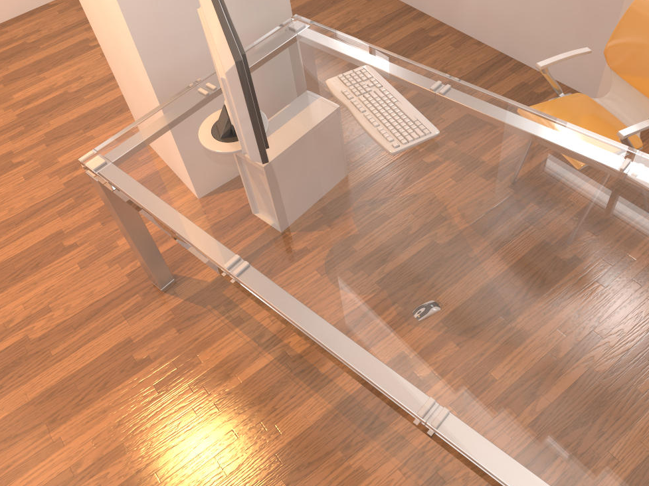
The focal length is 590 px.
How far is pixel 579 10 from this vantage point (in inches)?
111

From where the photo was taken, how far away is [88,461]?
84.2 inches

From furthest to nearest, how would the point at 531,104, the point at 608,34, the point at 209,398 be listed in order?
the point at 531,104 → the point at 608,34 → the point at 209,398

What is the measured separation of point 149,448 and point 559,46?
2708 millimetres

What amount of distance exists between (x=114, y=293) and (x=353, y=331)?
1505 mm

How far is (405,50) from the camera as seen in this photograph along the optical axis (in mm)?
3510

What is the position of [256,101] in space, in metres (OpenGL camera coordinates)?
(-0.20, 0.42, -1.73)

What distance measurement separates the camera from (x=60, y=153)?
129 inches

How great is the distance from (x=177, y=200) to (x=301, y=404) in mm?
884

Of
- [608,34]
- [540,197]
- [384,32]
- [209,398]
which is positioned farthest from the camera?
[384,32]

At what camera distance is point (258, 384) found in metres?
2.25

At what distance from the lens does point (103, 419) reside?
2.23m

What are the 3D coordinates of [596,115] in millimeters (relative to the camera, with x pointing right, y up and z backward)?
(1075, 505, -2315)

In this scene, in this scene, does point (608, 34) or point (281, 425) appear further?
point (608, 34)

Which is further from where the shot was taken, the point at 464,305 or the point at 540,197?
the point at 540,197

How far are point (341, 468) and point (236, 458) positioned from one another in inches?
14.7

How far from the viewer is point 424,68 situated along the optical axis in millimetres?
2142

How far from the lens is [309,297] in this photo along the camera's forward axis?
1.57 m

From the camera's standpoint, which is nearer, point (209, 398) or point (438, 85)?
point (438, 85)

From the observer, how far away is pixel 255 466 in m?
2.06

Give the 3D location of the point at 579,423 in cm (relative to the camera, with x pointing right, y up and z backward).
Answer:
(55, -39, -128)

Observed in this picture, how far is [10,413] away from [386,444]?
1.45 m

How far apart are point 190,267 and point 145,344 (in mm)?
405
